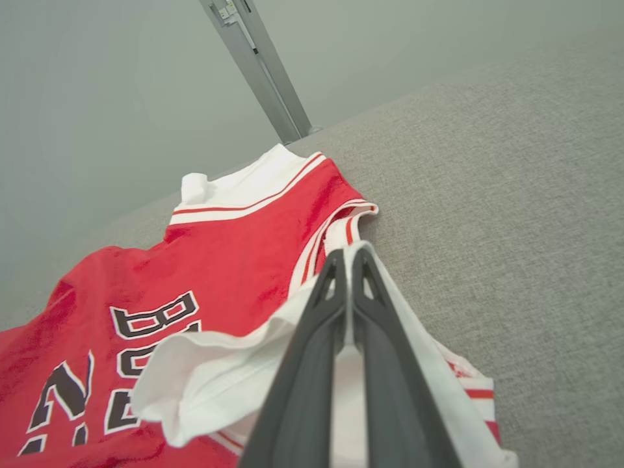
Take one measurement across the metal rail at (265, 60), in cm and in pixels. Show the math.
Physical size ≈ 7.3 cm
Endpoints: (242, 74), (278, 53)
Size in pixels = √((278 - 242)² + (74 - 53)²) = 42 px
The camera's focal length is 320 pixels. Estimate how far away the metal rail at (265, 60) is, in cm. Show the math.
Distance from the camera = focal length · physical size / size in pixels = 320 · 7.3 / 42 = 55.6 cm
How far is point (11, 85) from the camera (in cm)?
52.4
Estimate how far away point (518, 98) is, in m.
0.27
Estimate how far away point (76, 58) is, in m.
0.51
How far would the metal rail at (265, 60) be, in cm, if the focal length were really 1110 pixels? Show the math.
Distance from the camera = focal length · physical size / size in pixels = 1110 · 7.3 / 42 = 192.9 cm
